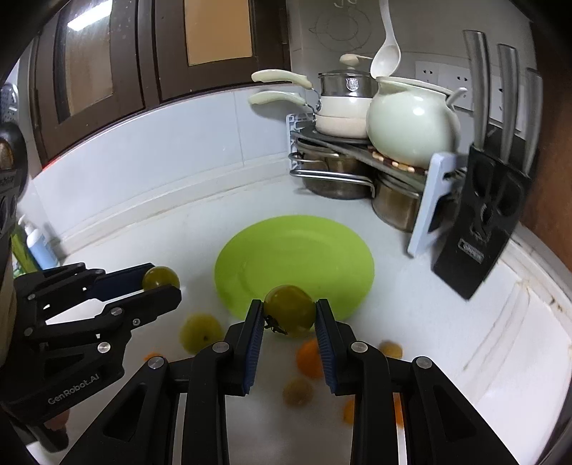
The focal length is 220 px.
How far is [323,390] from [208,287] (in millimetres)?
205

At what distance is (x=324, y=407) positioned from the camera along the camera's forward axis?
0.554 feet

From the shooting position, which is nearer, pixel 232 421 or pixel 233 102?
pixel 232 421

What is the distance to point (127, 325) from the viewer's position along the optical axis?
0.282 feet

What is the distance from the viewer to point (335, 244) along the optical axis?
0.336 m

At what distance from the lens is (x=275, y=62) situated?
444 mm

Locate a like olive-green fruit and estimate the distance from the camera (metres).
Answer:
(291, 309), 0.107 metres

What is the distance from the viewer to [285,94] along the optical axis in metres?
0.393

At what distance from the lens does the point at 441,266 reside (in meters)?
0.269

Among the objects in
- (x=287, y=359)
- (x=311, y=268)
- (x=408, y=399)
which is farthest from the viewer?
(x=311, y=268)

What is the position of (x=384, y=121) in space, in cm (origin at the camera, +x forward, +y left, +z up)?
(25.1, -13.2, 17.2)

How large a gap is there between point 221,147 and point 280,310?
0.485m

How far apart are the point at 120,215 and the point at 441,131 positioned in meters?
0.660

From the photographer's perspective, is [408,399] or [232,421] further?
[232,421]

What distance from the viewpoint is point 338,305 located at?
0.246 metres

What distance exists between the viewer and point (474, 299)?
0.235m

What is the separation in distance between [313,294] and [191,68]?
57.3cm

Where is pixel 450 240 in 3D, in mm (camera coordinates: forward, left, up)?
(246, -224, 7)
